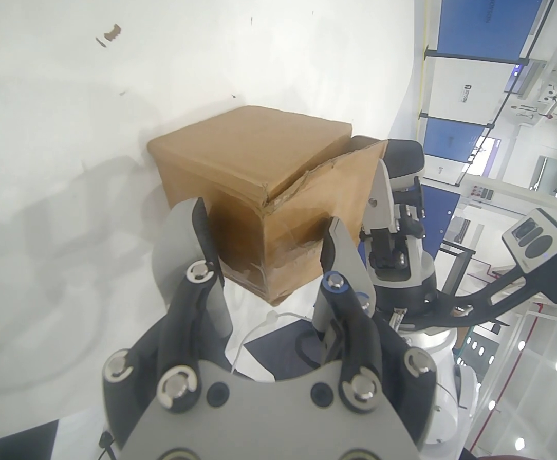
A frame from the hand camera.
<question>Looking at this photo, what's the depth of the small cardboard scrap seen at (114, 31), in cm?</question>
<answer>I'd estimate 9.6cm.</answer>
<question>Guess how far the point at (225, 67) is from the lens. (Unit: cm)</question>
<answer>14.8cm from the camera.</answer>
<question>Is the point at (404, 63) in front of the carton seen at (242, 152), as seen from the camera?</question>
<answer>no</answer>
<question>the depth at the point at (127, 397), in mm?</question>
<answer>The point at (127, 397) sits about 62mm away.</answer>
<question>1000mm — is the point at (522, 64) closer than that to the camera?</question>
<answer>no</answer>
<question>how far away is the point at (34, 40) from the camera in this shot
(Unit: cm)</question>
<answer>The depth is 7.6cm.</answer>
